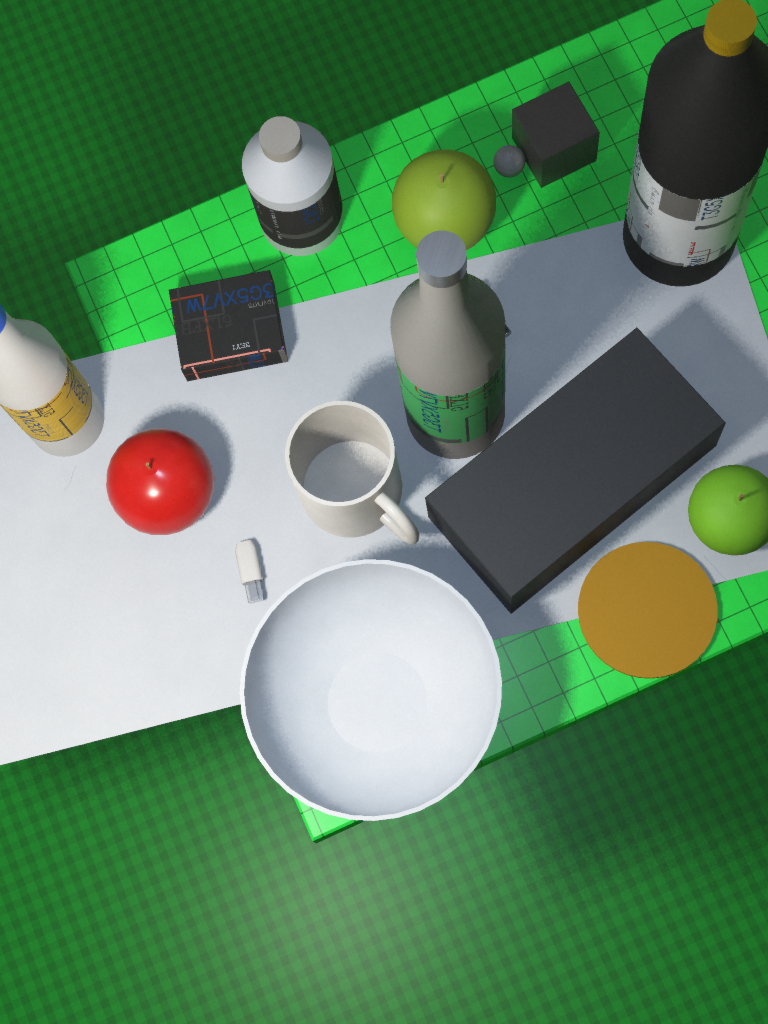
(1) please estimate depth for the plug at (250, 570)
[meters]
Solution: 1.25m
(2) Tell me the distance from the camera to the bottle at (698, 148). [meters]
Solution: 1.08m
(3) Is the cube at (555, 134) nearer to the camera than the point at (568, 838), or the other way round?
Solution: the cube at (555, 134)
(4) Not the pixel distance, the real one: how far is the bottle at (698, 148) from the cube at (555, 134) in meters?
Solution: 0.22m
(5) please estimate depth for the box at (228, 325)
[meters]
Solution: 1.28m
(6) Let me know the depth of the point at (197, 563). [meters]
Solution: 1.27m
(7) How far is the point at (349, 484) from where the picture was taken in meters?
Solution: 1.27m
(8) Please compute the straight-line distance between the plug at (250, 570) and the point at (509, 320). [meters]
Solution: 0.28m
